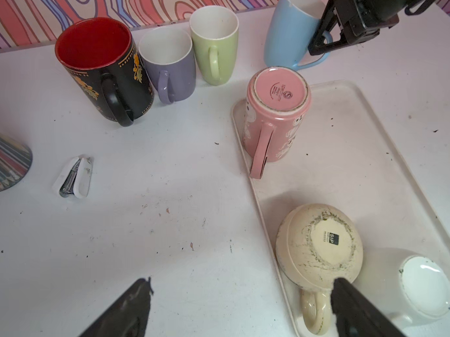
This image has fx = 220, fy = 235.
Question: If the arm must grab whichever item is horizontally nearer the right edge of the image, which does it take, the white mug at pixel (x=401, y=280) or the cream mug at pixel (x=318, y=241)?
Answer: the white mug

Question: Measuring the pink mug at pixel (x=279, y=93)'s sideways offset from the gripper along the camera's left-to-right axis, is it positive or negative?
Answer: positive

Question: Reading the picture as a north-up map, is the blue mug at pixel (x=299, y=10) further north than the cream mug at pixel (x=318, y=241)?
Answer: yes

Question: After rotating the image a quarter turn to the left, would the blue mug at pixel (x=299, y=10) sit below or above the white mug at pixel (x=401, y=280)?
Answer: below

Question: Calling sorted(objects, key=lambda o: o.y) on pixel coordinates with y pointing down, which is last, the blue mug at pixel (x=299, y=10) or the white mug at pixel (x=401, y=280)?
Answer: the white mug

